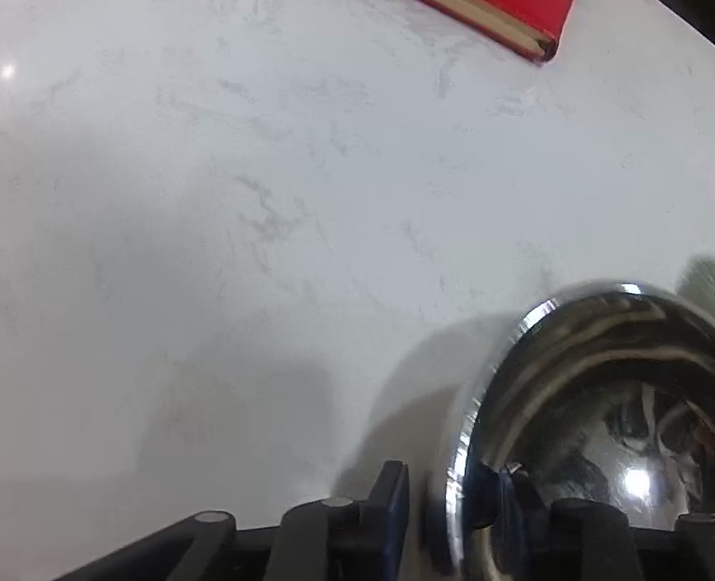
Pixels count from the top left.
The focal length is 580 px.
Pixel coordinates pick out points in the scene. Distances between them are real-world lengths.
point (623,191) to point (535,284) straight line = 9.5 cm
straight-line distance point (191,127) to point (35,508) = 14.6 cm
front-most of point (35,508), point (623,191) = point (35,508)
